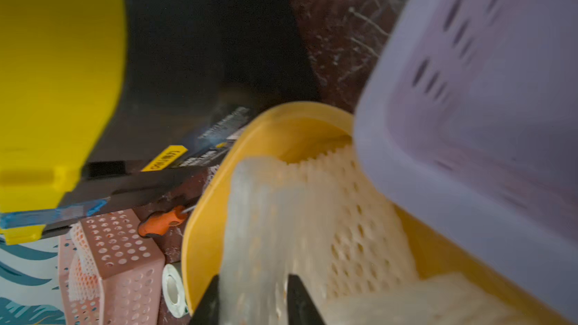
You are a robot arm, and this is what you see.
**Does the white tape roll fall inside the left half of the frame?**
Yes.

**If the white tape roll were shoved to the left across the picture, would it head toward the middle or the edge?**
The edge.

